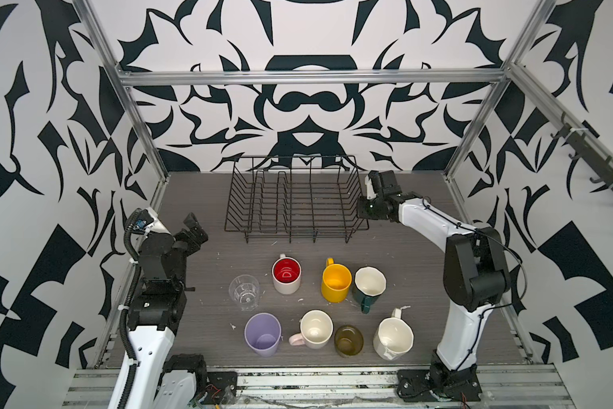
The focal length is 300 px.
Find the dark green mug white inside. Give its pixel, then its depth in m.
(371, 281), 0.854 m
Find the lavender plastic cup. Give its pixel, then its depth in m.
(262, 333), 0.836 m
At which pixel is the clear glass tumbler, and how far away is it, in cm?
(244, 291), 91.0 cm
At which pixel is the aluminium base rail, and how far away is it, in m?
(254, 389), 0.764 m
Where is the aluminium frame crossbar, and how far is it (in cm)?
(123, 78), 94.8 cm
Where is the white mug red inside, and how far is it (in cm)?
(286, 271), 93.7 cm
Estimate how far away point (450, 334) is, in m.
0.623
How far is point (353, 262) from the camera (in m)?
0.988
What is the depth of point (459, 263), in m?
0.522
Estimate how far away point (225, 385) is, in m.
0.751
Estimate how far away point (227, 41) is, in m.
0.883
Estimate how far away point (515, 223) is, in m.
0.919
